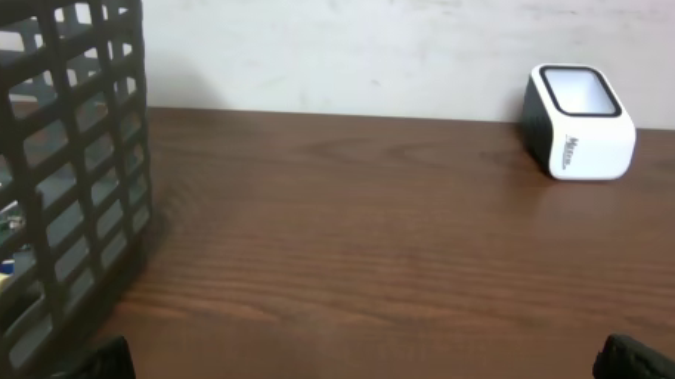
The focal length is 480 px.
Order the basket wall at pixel [25, 120] and the point at [398, 263] by distance to the camera: which is closest? Format: JSON

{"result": "basket wall at pixel [25, 120]"}

Order the point at [448, 56] and the scanner at pixel [579, 126] by distance to the camera: which is closest? Format: JSON

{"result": "scanner at pixel [579, 126]"}

Order the point at [626, 186] and the point at [269, 264] by distance to the camera: which is closest? Format: JSON

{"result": "point at [269, 264]"}

Determine whether the point at [319, 77] is located at a distance greater than 0.3 m from the camera. Format: JSON

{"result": true}

How far do you reckon the basket wall at pixel [25, 120] is from the scanner at pixel [579, 126] in m? Format: JSON

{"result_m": 0.438}

what is distance of the point at [653, 105] to the camera
Give it in m. Format: JSON

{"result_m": 0.582}

Check: the point at [446, 25] nearer than 0.3 m to camera? Format: JSON

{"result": false}

The point at [626, 186] from the point at [319, 77], distance in m? Format: JSON

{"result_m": 0.360}

